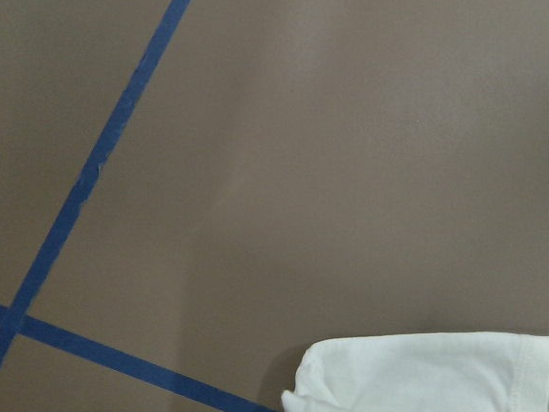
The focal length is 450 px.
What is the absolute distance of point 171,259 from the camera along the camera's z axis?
0.822 feet

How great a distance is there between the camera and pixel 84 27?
0.262m

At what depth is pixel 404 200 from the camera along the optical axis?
0.944 ft

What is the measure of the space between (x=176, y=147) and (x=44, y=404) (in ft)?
0.504

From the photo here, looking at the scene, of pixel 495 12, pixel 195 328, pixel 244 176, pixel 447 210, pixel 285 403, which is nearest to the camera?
pixel 285 403

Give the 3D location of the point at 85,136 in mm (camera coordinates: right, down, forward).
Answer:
(-106, -39, 252)

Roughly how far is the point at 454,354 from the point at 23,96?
297 millimetres

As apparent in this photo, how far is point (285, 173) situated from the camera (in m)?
0.273

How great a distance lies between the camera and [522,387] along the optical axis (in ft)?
0.927

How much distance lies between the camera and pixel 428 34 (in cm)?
31.4

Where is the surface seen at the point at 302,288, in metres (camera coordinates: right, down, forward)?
(0.016, 0.049, 0.264)

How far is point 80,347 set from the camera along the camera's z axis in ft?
0.764

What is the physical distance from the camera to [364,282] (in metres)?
0.273

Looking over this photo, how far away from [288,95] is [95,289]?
0.162m

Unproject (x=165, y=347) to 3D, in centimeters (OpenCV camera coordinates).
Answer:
(-6.0, 7.7, 24.2)

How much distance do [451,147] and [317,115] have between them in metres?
0.096

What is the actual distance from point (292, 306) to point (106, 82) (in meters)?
0.169

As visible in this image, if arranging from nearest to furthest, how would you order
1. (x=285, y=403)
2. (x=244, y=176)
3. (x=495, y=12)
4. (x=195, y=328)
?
(x=285, y=403), (x=195, y=328), (x=244, y=176), (x=495, y=12)

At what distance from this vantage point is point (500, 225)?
300 millimetres

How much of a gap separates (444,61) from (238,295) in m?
0.214

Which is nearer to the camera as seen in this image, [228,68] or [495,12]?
[228,68]

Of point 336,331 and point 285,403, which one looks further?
point 336,331

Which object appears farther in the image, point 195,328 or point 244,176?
point 244,176
